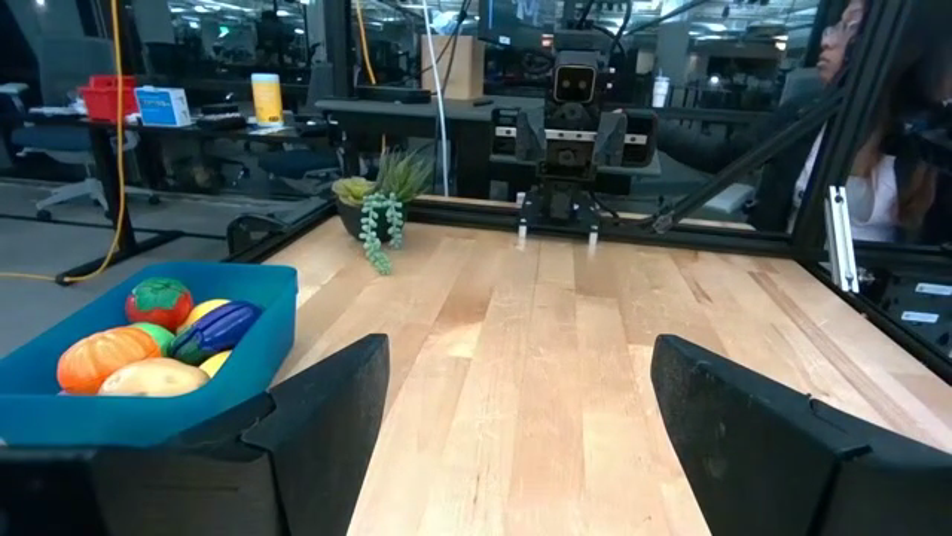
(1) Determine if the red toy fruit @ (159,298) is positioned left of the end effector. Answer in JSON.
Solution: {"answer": true}
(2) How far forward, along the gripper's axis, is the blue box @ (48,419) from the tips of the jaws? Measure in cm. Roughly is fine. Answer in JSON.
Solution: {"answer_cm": 11}
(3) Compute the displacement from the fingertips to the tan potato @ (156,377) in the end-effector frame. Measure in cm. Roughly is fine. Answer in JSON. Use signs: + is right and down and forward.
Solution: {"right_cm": -20, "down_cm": 9, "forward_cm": 14}
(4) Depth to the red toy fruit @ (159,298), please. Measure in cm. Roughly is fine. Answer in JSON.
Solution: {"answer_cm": 37}
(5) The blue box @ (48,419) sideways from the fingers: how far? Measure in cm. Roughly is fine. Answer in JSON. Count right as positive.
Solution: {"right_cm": -23}
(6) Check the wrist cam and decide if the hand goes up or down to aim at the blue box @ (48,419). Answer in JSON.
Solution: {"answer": "down"}
